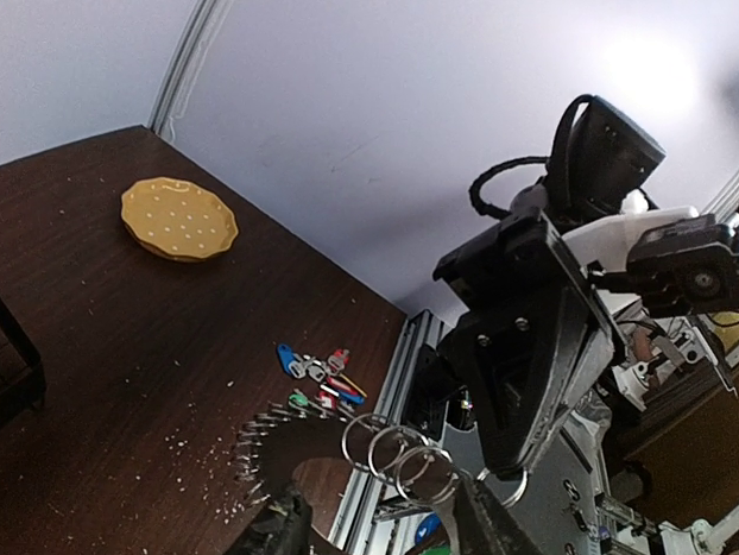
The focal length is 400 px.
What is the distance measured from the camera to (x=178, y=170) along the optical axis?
0.700 metres

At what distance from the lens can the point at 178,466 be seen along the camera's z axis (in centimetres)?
33.6

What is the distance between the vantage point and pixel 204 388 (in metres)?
0.421

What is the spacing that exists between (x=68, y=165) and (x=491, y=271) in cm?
68.8

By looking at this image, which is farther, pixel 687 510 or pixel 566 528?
pixel 687 510

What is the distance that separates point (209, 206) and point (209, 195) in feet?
0.078

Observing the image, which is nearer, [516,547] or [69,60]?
[516,547]

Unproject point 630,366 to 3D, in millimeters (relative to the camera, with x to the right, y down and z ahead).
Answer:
(939, 315, 1204)

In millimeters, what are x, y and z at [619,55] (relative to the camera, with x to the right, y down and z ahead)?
(415, -379, 511)

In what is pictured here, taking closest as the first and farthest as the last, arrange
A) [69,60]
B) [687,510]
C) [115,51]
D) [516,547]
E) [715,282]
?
[516,547] → [715,282] → [69,60] → [115,51] → [687,510]

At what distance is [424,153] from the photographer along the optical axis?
68.7cm

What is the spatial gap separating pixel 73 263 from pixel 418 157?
57.8 centimetres

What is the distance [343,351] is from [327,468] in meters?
0.201

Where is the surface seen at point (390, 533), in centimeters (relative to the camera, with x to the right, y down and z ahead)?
(2.3, 30.1, 40.6)

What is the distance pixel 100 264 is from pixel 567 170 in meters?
0.530

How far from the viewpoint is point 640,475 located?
199.8cm

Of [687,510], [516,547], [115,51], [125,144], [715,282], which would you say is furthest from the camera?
[687,510]

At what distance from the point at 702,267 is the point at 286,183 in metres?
0.755

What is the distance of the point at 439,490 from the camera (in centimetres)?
12.7

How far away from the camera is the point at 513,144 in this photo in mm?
637

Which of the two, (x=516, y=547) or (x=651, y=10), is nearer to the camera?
(x=516, y=547)

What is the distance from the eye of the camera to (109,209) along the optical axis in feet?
1.714

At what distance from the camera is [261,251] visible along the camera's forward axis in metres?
0.665
